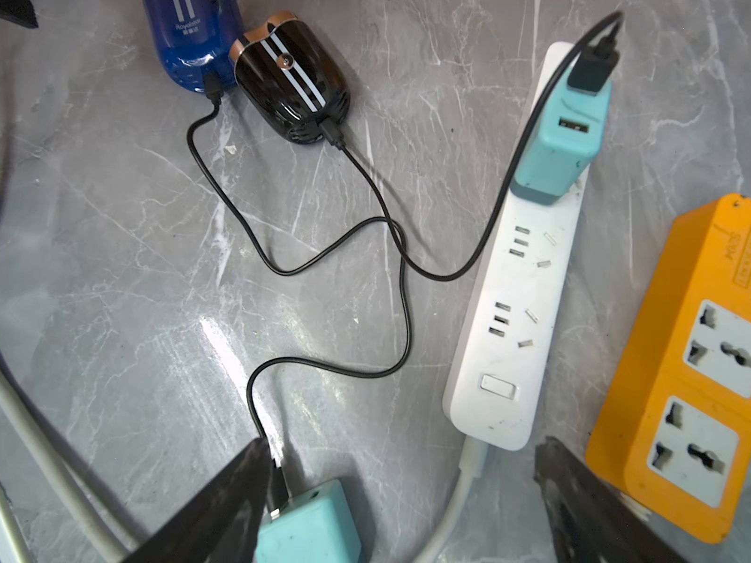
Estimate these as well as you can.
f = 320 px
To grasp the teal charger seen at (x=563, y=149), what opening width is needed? 0.027 m
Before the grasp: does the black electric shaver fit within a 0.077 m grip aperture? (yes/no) yes
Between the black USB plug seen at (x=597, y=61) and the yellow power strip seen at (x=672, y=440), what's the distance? 0.157 m
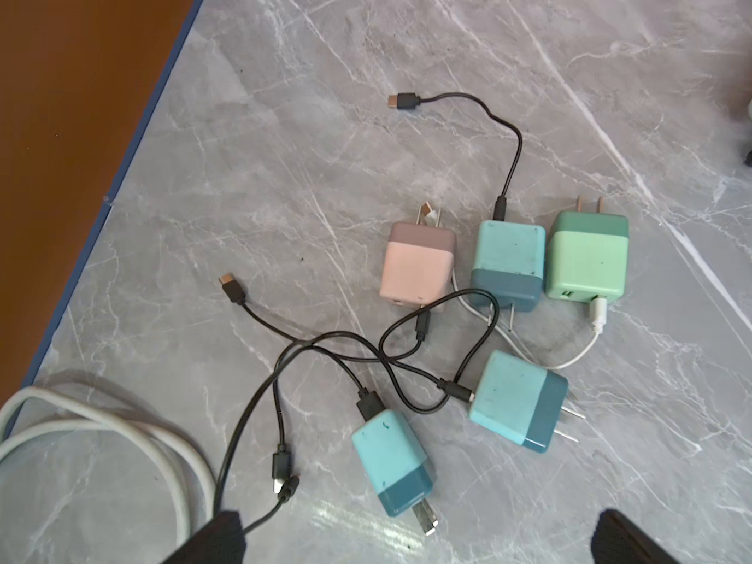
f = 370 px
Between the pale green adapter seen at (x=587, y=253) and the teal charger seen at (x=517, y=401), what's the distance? 0.090 m
